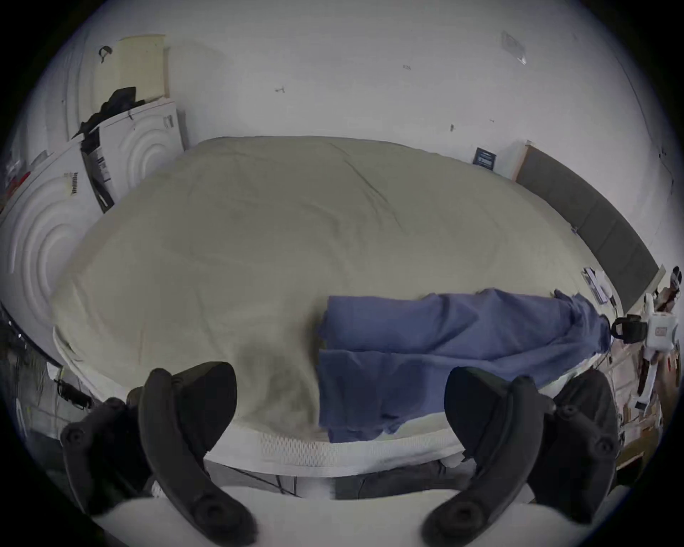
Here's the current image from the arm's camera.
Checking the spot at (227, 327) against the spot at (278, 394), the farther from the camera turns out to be the spot at (227, 327).
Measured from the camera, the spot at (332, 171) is 48 cm away.
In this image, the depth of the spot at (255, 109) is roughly 79 cm.
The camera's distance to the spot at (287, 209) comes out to 34 cm.
